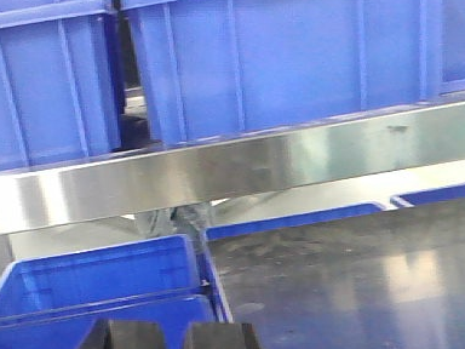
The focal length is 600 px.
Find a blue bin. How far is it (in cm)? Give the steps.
Pixel: (308, 43)
Endpoints: (139, 70), (440, 22)
Size in pixels = sqrt((440 - 139)^2 + (70 - 22)^2) = 305 px
Real size: about 32.2 cm
Distance = focal length * real size / size in pixels = 600 * 32.2 / 305 = 63.3 cm
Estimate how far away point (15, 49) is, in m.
0.606
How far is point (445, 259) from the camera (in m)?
0.515
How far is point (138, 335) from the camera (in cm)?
11.8
